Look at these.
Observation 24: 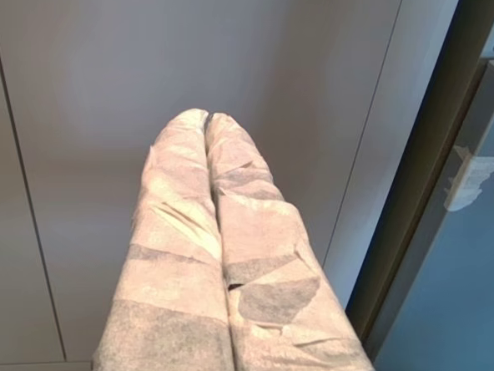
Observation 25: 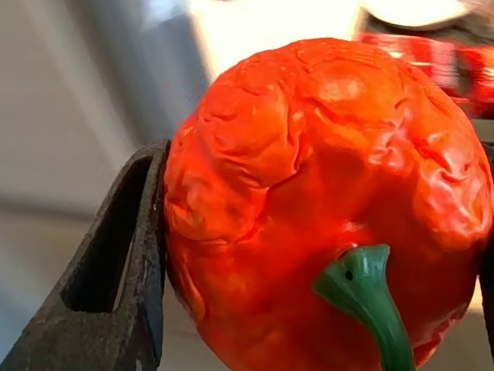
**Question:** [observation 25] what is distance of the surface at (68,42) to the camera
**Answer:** 331 millimeters

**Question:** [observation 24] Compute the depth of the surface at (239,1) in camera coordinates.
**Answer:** 589 millimeters

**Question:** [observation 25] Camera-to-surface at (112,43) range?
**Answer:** 324 millimeters

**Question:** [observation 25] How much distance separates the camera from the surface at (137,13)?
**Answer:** 319 millimeters

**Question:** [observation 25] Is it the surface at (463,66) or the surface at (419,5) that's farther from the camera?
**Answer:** the surface at (419,5)

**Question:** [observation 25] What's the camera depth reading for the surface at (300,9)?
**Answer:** 627 millimeters

